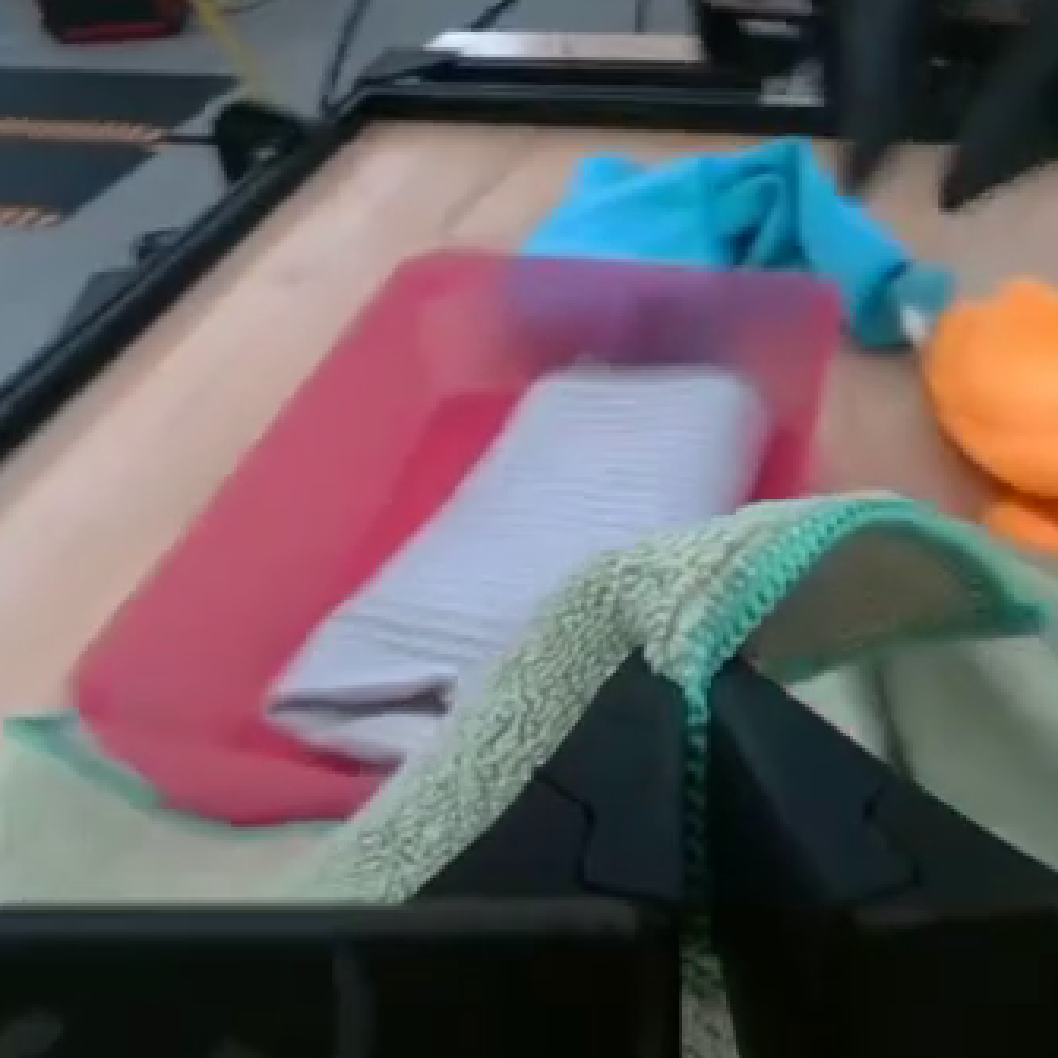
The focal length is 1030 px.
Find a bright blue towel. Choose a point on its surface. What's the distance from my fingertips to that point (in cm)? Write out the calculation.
Where the fingertips would meet: at (687, 700), depth ≈ 11.0 cm
Bright blue towel: at (734, 210), depth ≈ 50.5 cm
Forward = object depth − fingertip depth = 50.5 − 11.0 = 39.5 cm
Right of the fingertips ≈ 6.0 cm
Down from the fingertips ≈ -17.3 cm
Distance = √(forward² + right² + down²) = √(39.5² + 6.0² + (-17.3)²) = 43.5 cm
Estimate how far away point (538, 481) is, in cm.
38.8
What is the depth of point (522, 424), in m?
0.425
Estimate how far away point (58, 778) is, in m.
0.300
